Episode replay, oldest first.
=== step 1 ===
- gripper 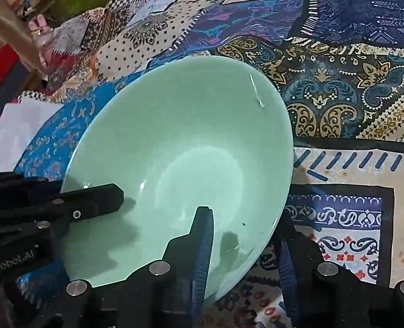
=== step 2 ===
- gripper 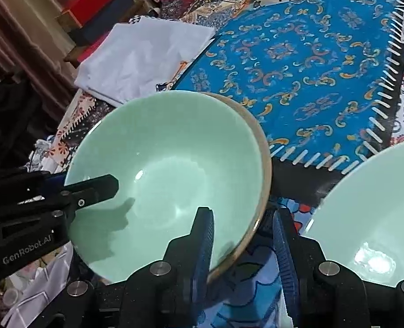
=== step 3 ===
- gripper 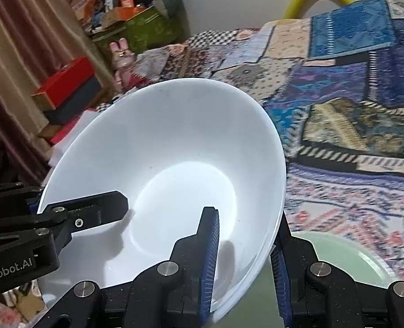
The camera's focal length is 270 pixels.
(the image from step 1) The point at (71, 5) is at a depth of 119 centimetres.
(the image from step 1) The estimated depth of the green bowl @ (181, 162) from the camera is 18 centimetres.
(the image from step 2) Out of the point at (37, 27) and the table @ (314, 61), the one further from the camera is the point at (37, 27).
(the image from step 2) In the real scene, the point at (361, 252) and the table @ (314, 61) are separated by 19 centimetres, point to point.
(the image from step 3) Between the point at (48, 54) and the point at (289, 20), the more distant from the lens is the point at (48, 54).
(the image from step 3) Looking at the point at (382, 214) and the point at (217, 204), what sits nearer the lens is the point at (217, 204).
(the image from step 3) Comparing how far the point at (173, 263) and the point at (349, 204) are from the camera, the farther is the point at (349, 204).
